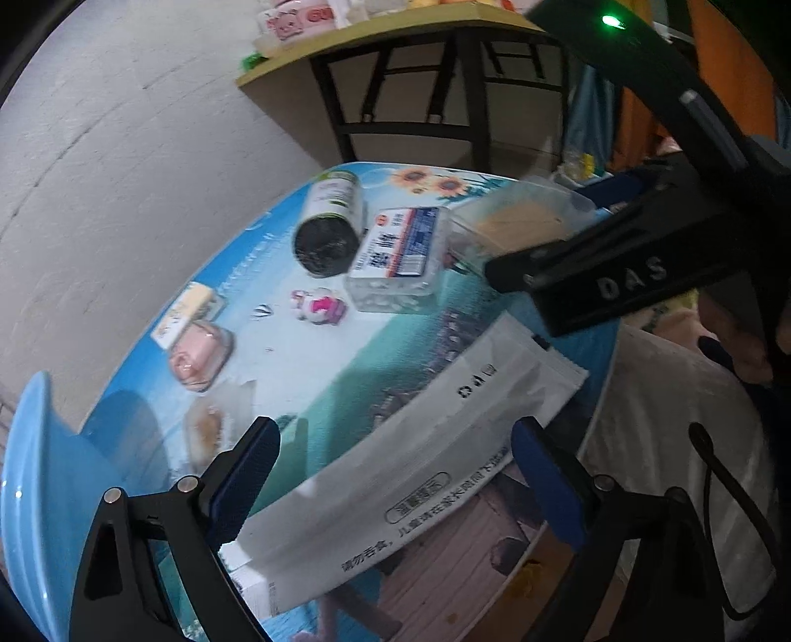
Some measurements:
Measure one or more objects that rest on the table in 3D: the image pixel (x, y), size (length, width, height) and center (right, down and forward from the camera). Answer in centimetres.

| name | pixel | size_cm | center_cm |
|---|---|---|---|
| pink cartoon figurine | [320, 306] | [5.4, 2.0, 2.0] | [-5.7, -1.1, 18.6] |

